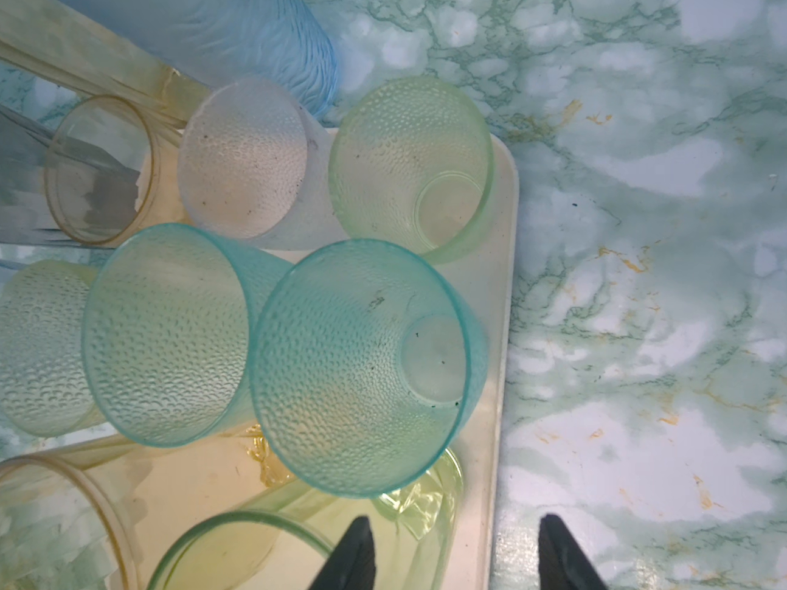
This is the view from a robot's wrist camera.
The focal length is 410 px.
> To tap the cup on the edge nearest to the gripper, which edge should the gripper aim for, right or left as seen by the camera?
Right.
> If the camera wanted to lean toward the teal tumbler at pixel (180, 291), which way would it lean, right or left?
Left.
> Which side of the cup do I nudge, left or right, so it ends up farther from the middle of the image?
Right.
